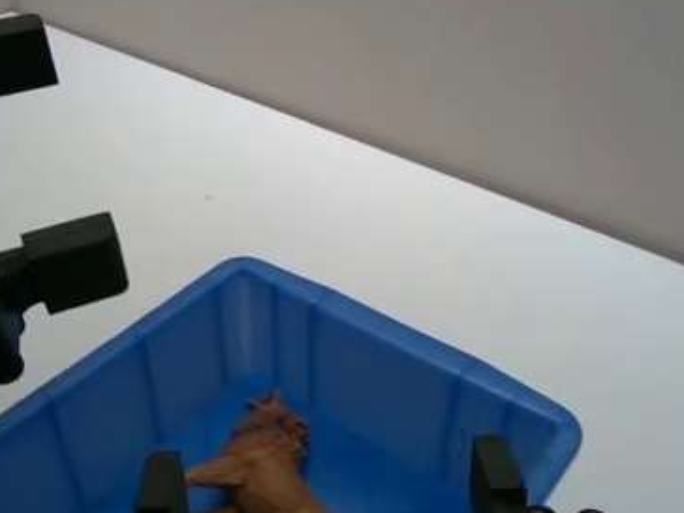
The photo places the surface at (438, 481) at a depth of 33.7 cm.
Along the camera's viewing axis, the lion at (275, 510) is 29.8 cm out.
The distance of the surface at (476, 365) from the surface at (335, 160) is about 30.0 cm.
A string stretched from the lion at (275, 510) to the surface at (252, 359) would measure 9.5 cm.
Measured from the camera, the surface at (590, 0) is 45.1 cm away.
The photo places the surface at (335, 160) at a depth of 57.5 cm.
